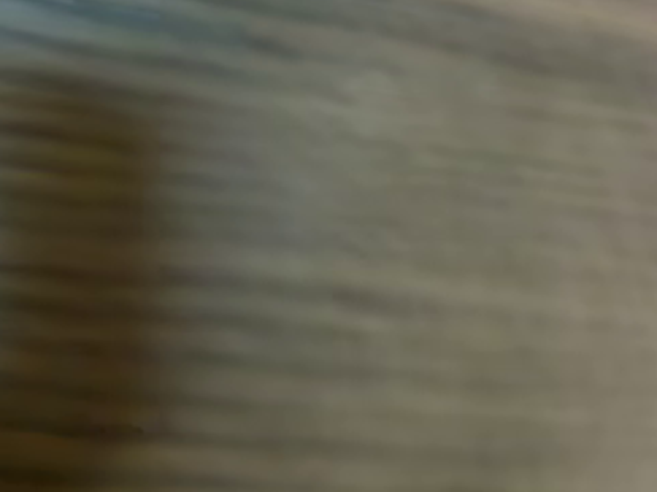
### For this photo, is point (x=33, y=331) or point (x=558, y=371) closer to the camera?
point (x=33, y=331)

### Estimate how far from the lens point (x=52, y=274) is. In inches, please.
3.6

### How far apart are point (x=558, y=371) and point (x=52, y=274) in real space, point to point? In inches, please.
2.6

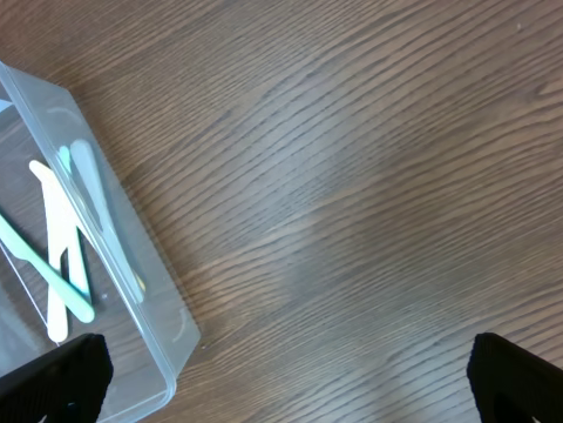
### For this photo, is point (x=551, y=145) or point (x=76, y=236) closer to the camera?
point (x=551, y=145)

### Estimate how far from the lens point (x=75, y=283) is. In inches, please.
15.9

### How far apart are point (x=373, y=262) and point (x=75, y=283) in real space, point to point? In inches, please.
12.2

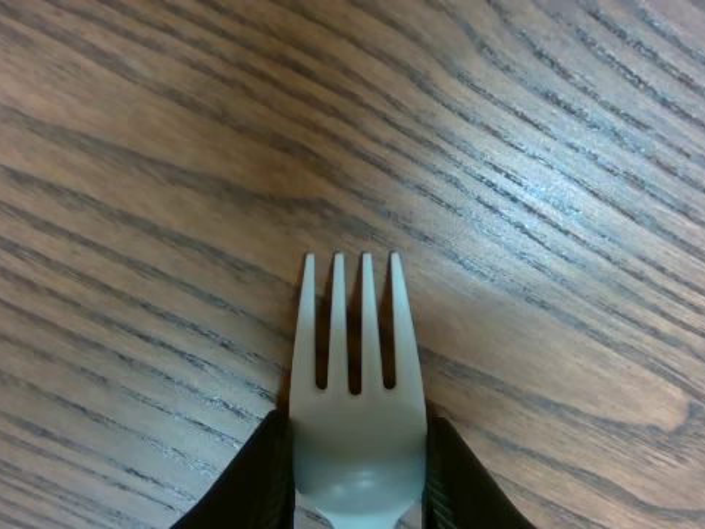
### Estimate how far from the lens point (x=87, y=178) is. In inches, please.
3.5

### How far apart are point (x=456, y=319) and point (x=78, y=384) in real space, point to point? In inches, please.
3.1

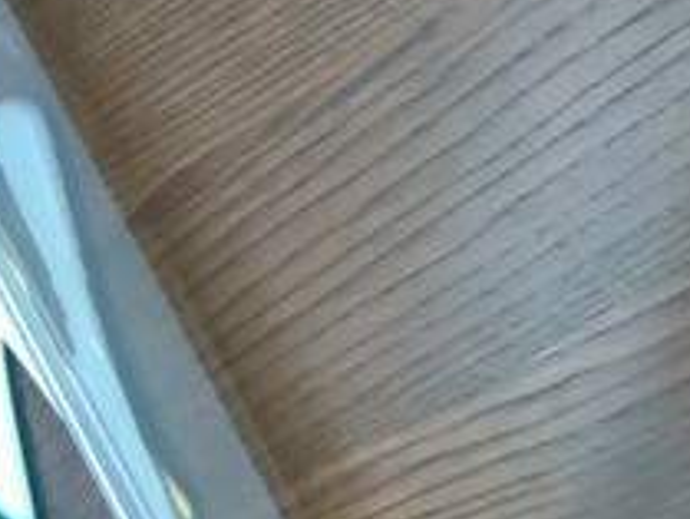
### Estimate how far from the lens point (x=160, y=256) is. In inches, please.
16.4

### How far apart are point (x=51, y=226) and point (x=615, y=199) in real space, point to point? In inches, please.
7.9

